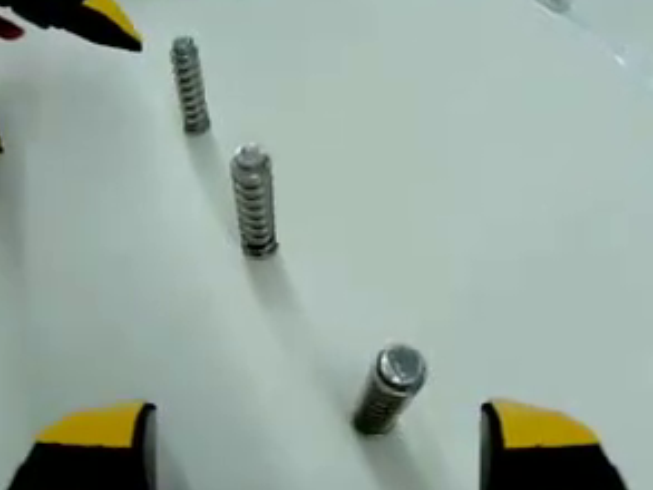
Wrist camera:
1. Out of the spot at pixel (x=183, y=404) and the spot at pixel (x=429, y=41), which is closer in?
spot at pixel (x=183, y=404)
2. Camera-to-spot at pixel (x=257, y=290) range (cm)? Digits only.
20.2
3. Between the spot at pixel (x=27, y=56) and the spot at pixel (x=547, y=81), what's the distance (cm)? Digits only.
42.5
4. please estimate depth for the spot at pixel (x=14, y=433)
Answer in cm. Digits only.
15.1
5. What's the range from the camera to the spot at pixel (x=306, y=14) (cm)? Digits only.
35.4
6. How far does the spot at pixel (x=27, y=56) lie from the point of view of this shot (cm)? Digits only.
31.6
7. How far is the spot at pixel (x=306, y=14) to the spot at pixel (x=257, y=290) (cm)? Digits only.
25.9
